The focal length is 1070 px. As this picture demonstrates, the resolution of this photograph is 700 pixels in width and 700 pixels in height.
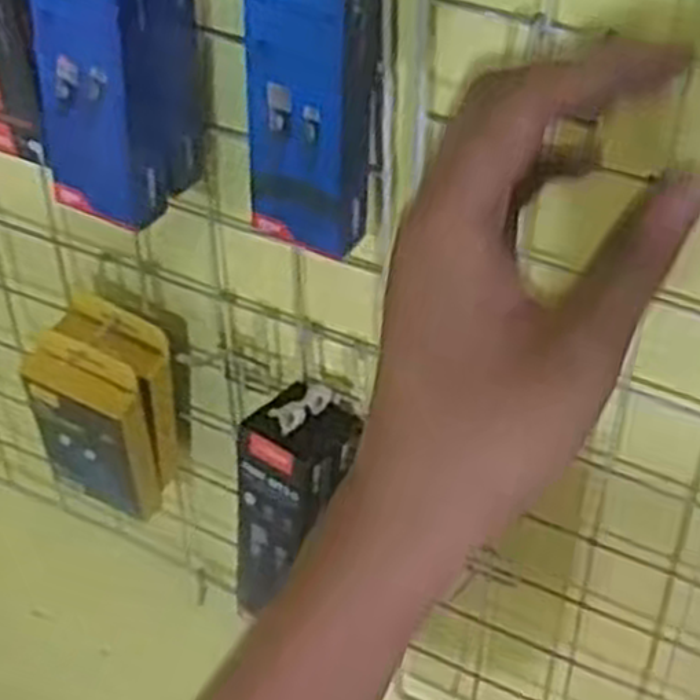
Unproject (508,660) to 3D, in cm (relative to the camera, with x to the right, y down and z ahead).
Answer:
(10.4, 19.7, 71.6)

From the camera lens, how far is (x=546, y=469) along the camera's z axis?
27.5 centimetres

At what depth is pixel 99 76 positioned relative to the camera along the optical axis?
1.569ft

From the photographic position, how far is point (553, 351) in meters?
0.267

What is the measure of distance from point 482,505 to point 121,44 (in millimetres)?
287

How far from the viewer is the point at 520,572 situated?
24.29 inches

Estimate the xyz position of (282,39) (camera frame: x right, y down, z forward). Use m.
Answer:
(-0.028, -0.132, 0.444)

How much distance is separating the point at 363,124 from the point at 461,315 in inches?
8.67

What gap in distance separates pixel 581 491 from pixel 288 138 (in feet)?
0.811

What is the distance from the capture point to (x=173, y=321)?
0.674 m

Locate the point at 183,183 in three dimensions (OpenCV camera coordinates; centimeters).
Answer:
(-8.4, -8.6, 54.5)

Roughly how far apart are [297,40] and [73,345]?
0.291m

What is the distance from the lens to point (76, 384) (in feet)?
2.172

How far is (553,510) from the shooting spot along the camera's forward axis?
586 mm

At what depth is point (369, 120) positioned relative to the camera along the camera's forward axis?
469 mm

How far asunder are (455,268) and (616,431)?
300 millimetres

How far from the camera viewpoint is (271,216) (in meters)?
0.517
